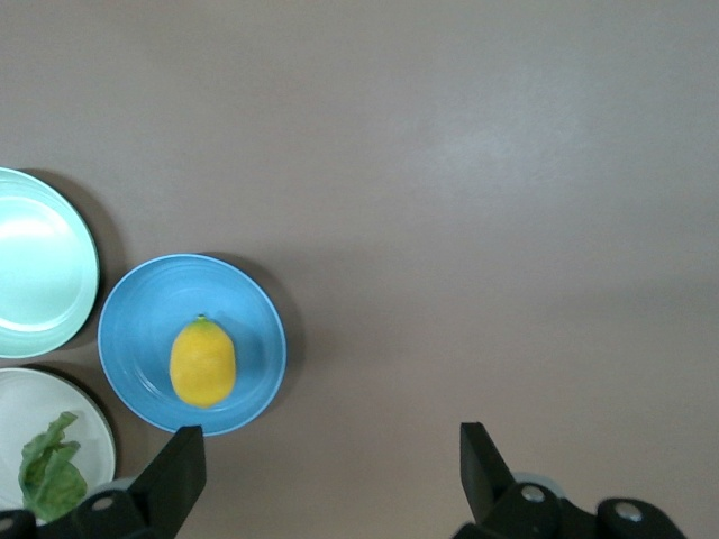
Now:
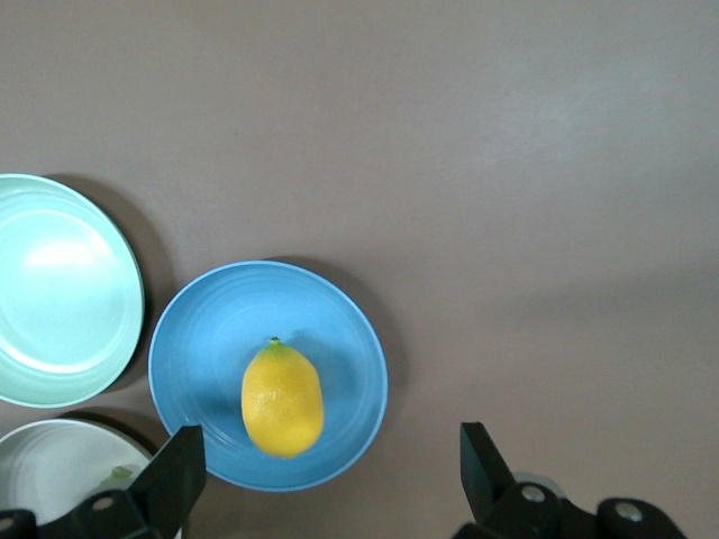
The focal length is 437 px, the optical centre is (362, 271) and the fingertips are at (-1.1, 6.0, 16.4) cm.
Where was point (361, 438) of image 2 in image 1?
[263, 399]
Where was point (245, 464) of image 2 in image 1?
[170, 413]
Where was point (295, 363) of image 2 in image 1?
[215, 336]
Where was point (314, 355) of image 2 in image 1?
[232, 330]
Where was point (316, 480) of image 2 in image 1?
[224, 429]
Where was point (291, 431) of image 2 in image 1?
[207, 387]
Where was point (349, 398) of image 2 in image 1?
[258, 366]
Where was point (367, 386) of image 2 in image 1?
[273, 358]
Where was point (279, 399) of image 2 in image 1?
[200, 363]
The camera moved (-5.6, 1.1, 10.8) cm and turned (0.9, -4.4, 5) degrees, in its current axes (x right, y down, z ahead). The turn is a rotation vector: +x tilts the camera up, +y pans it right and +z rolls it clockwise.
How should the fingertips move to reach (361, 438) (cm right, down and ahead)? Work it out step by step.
Match in image 1: (263, 399)
Lens distortion: small
Without the rotation = (263, 399) rotated by (-0.9, 4.4, -5) degrees = (309, 411)
Disparity in x = 309 - 361 = -52 px
Pixels from centre = 309 - 362 = -53 px
Depth = (focal length * move right - pixels from centre * move ahead) / disparity = (437 * (-5.6) - (-53) * 10.8) / (-52) = (-2447.2 - (-572.4)) / (-52) = -1874.8 / (-52) = 36.1 cm
Right of the camera: about -0.1 cm
Down from the camera: about 14.0 cm
From the fingertips = (right, down, depth) - fingertips = (-0.1, 14.0, 36.1) - (-1.1, 6.0, 16.4) = (1.0, 8.0, 19.7) cm
Would closing now pinch that exact spot? no
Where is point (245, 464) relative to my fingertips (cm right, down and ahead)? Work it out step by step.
Match in image 1: (170, 413)
Lens distortion: small
Without the rotation = (170, 413) rotated by (-0.9, 4.4, -5) degrees = (221, 431)
Disparity in y = 431 - 464 = -33 px
Pixels from centre = 431 - 271 = 160 px
Depth = (focal length * move down - pixels from centre * move ahead) / disparity = (437 * 1.1 - 160 * 10.8) / (-33) = (480.7 - 1728) / (-33) = -1247.3 / (-33) = 37.8 cm
Right of the camera: about -10.2 cm
Down from the camera: about 16.9 cm
From the fingertips = (right, down, depth) - fingertips = (-10.2, 16.9, 37.8) - (-1.1, 6.0, 16.4) = (-9.1, 10.9, 21.4) cm
Would closing now pinch that exact spot? no
